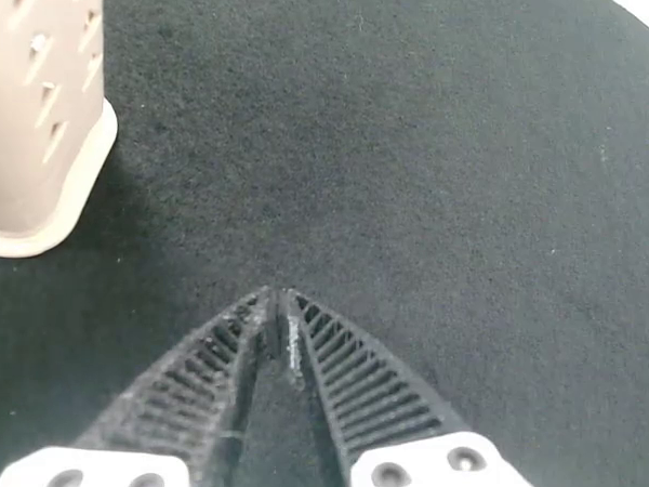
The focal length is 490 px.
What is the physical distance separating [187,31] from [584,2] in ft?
1.059

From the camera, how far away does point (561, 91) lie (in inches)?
13.16

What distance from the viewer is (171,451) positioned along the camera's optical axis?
0.276ft

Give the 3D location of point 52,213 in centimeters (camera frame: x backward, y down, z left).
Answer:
(-19.6, -1.2, 10.7)

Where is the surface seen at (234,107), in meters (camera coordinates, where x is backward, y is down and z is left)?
(-0.248, -0.069, 0.046)

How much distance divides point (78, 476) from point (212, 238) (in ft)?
0.482

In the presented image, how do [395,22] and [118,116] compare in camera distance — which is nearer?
[118,116]

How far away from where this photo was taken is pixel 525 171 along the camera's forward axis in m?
0.293

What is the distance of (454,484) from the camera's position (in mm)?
75

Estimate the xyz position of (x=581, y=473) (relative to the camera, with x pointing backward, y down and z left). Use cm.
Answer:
(-22.8, 10.9, -12.2)

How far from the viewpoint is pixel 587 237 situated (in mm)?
288

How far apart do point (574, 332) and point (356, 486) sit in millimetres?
223

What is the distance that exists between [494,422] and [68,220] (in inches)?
8.08

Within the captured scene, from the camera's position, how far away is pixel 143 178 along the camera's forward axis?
220 millimetres

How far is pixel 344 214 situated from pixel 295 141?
46 millimetres

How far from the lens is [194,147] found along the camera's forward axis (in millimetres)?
233

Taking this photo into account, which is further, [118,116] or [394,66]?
[394,66]

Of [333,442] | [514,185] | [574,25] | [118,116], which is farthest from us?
[574,25]

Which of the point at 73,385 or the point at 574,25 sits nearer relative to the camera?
the point at 73,385

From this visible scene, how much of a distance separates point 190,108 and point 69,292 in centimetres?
10.3

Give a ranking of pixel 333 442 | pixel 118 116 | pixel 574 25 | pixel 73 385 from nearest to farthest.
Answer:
1. pixel 333 442
2. pixel 73 385
3. pixel 118 116
4. pixel 574 25

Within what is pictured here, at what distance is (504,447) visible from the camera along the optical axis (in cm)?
22.2

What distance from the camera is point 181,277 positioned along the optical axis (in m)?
0.208
